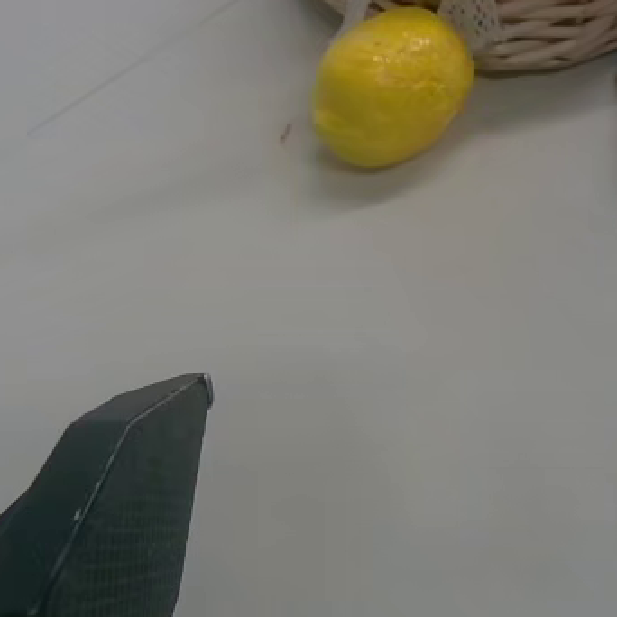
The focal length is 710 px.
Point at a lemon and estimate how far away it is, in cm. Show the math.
Pixel: (392, 83)
Opposite edges: (327, 149), (450, 26)
Size in pixels = sqrt((450 - 327)^2 + (149 - 26)^2) = 174 px
Physical size ≈ 6.8 cm
Depth = focal length * physical size / size in pixels = 710 * 6.8 / 174 = 27.7 cm
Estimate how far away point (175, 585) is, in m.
0.085
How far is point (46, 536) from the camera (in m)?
0.061
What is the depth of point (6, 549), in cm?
6.0
